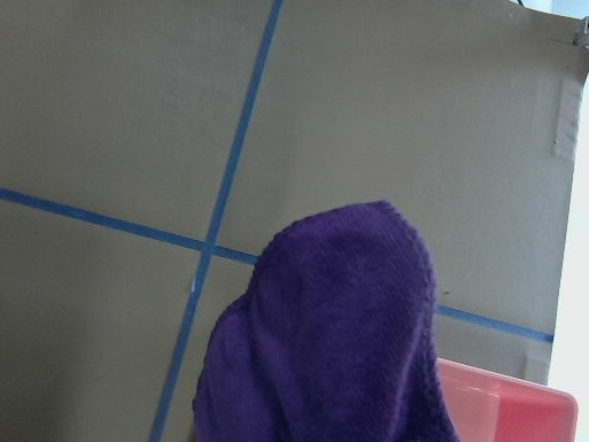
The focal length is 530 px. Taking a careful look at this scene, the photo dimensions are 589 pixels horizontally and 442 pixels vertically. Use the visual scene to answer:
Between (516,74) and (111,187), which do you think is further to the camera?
(516,74)

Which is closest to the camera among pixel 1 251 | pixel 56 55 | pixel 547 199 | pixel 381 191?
pixel 1 251

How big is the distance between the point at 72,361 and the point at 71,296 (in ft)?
0.183

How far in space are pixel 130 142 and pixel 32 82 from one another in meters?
0.101

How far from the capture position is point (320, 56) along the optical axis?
22.63 inches

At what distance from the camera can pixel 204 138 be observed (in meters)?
0.528

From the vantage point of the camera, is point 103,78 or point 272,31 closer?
point 103,78

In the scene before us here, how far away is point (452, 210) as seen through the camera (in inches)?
22.92

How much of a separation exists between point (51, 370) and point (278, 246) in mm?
332

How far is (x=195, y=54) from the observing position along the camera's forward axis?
540 mm

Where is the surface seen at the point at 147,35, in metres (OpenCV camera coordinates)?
(-0.144, -0.183, 0.532)

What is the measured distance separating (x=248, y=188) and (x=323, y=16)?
21.2 centimetres

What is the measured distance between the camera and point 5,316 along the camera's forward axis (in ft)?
1.498

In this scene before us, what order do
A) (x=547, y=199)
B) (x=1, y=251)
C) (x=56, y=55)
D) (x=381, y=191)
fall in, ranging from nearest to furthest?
1. (x=1, y=251)
2. (x=56, y=55)
3. (x=381, y=191)
4. (x=547, y=199)

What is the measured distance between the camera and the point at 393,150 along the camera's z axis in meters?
0.577

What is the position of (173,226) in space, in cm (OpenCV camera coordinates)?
(-11.4, 0.6, 50.5)

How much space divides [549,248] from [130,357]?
46.8cm

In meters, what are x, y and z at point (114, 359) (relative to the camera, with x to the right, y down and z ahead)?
(-0.160, 0.123, 0.472)

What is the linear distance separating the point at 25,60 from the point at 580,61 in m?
0.630

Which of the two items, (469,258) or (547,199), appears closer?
(469,258)

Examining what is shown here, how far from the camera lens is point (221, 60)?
54.6 centimetres

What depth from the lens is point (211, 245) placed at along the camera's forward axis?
511 mm

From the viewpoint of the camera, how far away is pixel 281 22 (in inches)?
22.46
